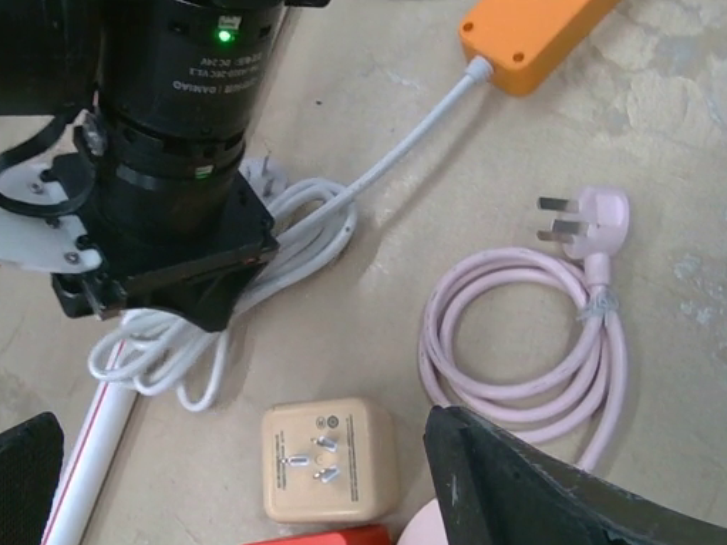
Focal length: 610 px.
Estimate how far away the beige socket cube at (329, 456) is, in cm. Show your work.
Real size ≈ 5.4 cm
Edge pixels: (328, 402), (332, 521)
Size in pixels = √((332 − 328)² + (521 − 402)²) = 119 px
Depth = focal length × real size / size in pixels = 610 × 5.4 / 119 = 27.7 cm
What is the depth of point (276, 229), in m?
0.388
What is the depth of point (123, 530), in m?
0.391
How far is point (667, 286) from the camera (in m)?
0.297
